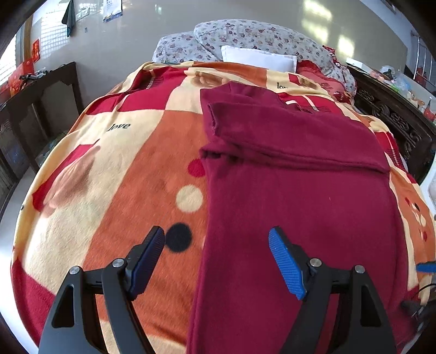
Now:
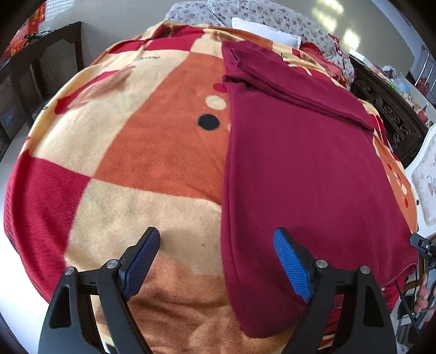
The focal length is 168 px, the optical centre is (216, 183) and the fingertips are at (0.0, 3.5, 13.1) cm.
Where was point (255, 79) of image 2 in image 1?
[240, 149]
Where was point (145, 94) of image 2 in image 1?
[107, 197]
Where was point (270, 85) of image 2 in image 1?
[261, 152]
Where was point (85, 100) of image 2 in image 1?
[53, 204]
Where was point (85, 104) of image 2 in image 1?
[52, 212]
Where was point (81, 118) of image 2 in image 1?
[50, 234]
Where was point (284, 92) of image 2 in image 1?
[279, 156]
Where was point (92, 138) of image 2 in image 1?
[63, 261]
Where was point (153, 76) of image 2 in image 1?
[115, 165]
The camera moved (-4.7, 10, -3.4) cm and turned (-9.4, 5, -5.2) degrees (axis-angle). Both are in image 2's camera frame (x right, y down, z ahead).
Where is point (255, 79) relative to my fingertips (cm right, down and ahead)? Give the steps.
Match in image 1: (240, 149)
Lens distortion: too large to triangulate
Depth ≈ 24.3 cm
Right of the camera ≈ 6.6 cm
Down from the camera ≈ -17.8 cm
Offset = (right, down, depth) - fingertips = (6.6, -17.8, 24.3) - (0.0, 3.5, 13.1) = (6.6, -21.3, 11.2) cm
Between the fingers? no
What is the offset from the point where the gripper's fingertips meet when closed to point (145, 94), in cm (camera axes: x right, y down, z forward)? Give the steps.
Match in image 1: (107, 197)
Lens distortion: too large to triangulate
Depth ≈ 19.1 cm
Right of the camera ≈ -9.7 cm
Down from the camera ≈ -12.2 cm
Offset = (right, down, depth) - fingertips = (-9.7, -12.2, 19.1) - (0.0, 3.5, 13.1) = (-9.7, -15.7, 6.0) cm
Between the fingers? no
